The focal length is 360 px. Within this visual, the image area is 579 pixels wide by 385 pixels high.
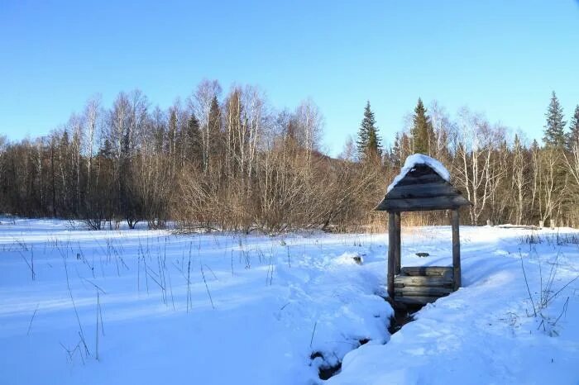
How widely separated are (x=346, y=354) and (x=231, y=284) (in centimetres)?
209

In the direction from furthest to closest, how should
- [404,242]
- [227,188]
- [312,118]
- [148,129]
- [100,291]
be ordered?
[148,129] > [312,118] > [227,188] > [404,242] > [100,291]

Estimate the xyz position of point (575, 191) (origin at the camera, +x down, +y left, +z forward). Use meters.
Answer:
(-0.11, -25.15, 31.33)

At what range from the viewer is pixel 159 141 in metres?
36.4

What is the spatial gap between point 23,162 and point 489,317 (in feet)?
160

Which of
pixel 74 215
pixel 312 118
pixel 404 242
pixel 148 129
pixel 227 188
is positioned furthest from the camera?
pixel 148 129

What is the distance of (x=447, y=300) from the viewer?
5.37 meters

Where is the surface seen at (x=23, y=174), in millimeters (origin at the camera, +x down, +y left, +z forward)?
(-1977, 29558, 39562)

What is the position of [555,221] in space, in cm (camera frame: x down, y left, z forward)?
(265, -2466, 3300)

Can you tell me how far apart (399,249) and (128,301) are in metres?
5.32

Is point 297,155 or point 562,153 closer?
point 297,155

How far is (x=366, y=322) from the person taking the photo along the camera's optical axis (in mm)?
4867

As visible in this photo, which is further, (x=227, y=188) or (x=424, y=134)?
(x=424, y=134)

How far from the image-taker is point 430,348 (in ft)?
11.7

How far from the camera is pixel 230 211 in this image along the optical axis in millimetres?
15273

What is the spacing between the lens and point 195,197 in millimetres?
15773

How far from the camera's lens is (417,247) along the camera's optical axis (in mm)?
10281

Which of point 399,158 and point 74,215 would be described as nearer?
point 74,215

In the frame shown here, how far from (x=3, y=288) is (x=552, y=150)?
4213cm

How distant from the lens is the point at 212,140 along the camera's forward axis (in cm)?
3027

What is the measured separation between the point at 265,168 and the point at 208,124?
14246 mm

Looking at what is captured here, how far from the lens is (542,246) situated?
30.7 feet

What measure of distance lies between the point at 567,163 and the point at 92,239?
121 ft
